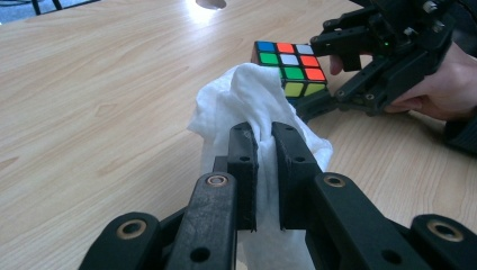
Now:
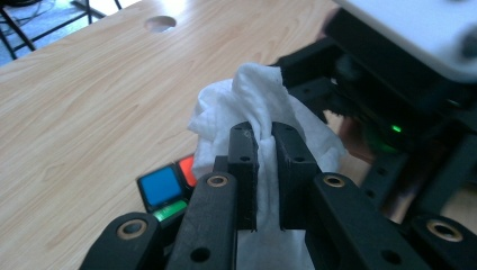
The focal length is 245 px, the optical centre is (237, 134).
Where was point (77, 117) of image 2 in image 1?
[129, 67]
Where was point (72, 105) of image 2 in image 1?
[125, 55]
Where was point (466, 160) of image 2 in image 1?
moved
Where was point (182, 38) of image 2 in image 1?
[232, 18]
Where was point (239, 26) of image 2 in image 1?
[285, 18]
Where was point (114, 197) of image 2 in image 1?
[164, 142]
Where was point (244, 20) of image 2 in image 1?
[290, 14]
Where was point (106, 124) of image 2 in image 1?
[158, 77]
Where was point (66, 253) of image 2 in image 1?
[117, 183]
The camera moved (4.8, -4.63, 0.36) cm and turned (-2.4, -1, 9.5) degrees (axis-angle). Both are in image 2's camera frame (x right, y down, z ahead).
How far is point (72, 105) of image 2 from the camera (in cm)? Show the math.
Match in image 1: (125, 55)
Lens distortion: small
Corrected for the turn = (125, 55) rotated by (2.4, 1, -9.5) degrees = (116, 64)
Parallax in x = 116 − 72 = 44 px
Pixels from centre = 116 − 237 = -121 px
Depth = (focal length × move right − pixels from centre × move ahead) ÷ parallax = (245 × 4.8 − (-121) × 0.36) ÷ 44 = (1176 − (-43.56)) ÷ 44 = 1219.56 ÷ 44 = 27.7 cm
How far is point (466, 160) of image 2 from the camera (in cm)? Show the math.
Match in image 1: it moved, so can't triangulate
Depth ≈ 8.4 cm
